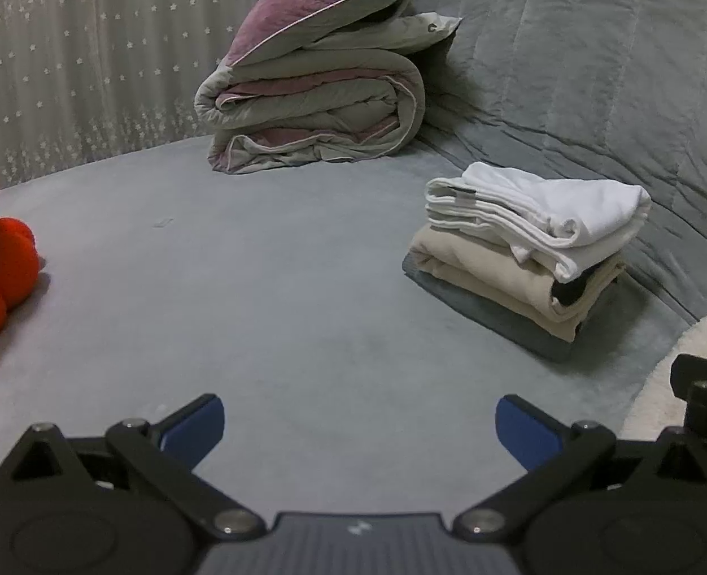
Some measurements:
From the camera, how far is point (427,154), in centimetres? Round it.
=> 84 cm
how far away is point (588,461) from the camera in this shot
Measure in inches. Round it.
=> 3 in
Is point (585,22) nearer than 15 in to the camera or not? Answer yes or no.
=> no
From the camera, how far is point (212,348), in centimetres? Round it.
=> 37 cm
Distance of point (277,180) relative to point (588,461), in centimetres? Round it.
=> 76 cm
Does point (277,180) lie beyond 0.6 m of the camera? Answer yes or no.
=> yes
